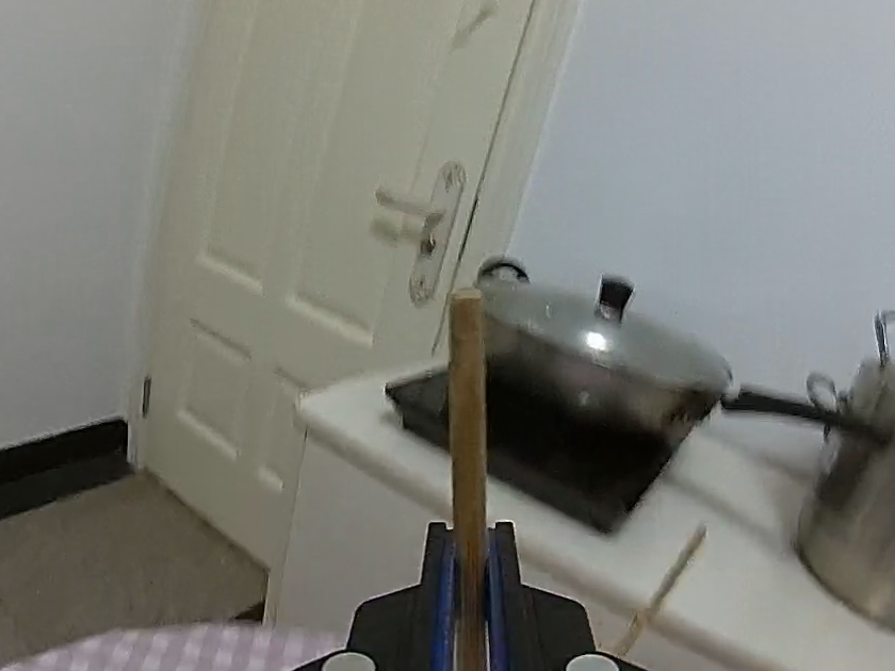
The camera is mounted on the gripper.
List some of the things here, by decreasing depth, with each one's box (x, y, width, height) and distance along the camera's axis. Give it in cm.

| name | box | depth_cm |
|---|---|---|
| black induction cooktop | [386, 370, 291, 163] | 62.3 |
| stainless steel pot | [478, 258, 401, 184] | 61.7 |

